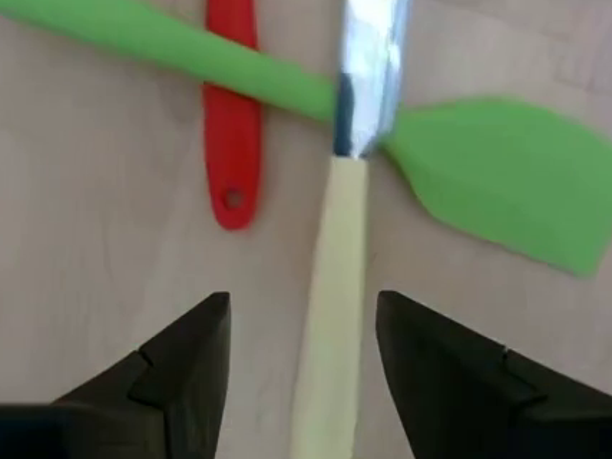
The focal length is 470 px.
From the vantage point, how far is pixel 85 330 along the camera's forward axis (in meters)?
0.165

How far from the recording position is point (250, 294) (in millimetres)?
160

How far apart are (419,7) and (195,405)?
0.130m

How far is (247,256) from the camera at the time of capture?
0.519ft

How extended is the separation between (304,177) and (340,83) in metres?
0.031

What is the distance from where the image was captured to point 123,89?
0.150 meters

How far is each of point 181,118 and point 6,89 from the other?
6.3cm

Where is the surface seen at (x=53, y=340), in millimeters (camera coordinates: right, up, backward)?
(-95, -42, -166)

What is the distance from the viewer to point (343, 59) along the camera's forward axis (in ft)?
0.462

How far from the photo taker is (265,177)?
15.3 cm

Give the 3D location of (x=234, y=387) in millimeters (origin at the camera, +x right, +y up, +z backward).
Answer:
(-26, -57, -166)

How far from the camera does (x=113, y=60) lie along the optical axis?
0.488ft

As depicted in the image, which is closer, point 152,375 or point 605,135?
point 152,375

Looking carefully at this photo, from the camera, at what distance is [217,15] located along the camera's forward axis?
133 mm

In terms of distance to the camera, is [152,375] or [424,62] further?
[424,62]

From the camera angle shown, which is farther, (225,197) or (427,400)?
(225,197)

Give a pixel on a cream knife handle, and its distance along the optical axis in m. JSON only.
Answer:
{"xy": [334, 300], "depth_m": 0.154}

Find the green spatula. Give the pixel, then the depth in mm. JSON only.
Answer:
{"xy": [515, 171], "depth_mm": 147}
